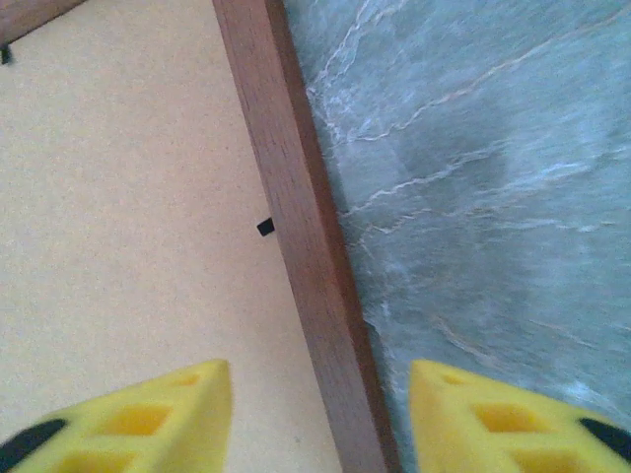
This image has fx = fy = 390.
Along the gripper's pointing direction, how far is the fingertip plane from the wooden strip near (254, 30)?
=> ~49 mm.
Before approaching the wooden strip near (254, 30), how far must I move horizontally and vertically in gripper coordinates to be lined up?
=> Left: 18 mm, up: 77 mm.
